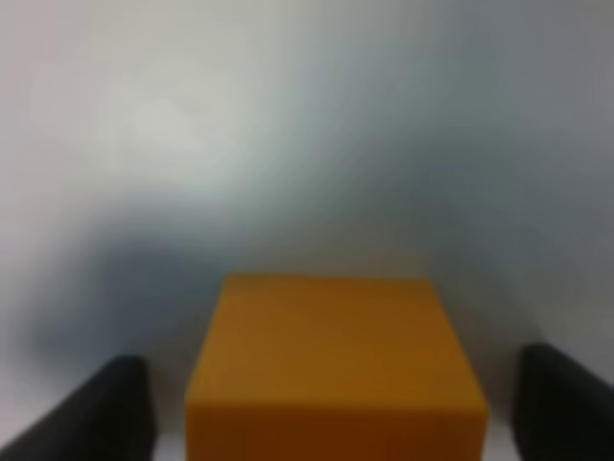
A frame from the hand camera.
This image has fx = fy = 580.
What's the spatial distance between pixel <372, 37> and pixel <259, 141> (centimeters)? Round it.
3 centimeters

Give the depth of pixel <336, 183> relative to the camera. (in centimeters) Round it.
11 centimeters

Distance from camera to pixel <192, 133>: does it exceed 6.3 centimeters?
Yep

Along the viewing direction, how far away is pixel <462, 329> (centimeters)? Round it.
12 centimeters

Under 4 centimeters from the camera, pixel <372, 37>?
Nope

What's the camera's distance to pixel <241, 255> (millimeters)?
114 millimeters

